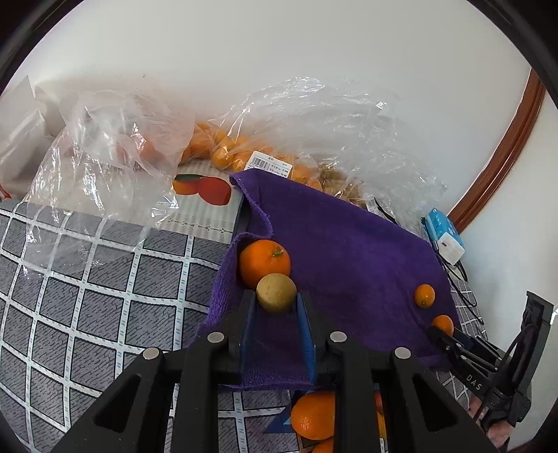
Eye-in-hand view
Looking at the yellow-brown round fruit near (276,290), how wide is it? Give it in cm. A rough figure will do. 2
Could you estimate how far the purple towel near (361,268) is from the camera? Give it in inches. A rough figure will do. 10
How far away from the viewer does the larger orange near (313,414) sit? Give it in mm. 102
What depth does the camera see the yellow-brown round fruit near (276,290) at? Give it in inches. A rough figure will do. 4
